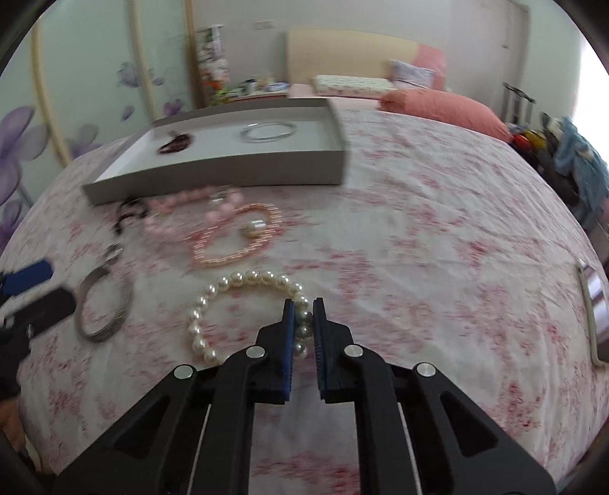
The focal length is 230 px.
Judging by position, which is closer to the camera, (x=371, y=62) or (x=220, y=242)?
(x=220, y=242)

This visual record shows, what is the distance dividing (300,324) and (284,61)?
2276mm

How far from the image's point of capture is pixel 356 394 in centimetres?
6.4

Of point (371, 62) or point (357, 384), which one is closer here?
point (357, 384)

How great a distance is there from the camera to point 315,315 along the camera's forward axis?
105 mm

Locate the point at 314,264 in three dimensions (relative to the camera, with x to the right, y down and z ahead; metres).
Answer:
(0.006, 0.011, 0.150)

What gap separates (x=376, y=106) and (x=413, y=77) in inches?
28.81

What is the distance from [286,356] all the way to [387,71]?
92.09 inches

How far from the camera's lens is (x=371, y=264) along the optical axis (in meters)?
0.149

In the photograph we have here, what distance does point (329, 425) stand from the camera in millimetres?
88

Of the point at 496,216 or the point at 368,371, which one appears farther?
the point at 496,216

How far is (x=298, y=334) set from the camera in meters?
0.118

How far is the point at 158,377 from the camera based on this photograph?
99 mm

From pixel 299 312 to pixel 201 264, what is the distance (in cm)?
7.7

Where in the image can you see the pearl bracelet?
(244, 305)

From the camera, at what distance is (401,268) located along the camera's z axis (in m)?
0.146

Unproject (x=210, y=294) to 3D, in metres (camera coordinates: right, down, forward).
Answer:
(-0.058, 0.029, 0.136)

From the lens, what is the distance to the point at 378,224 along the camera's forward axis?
0.570 feet
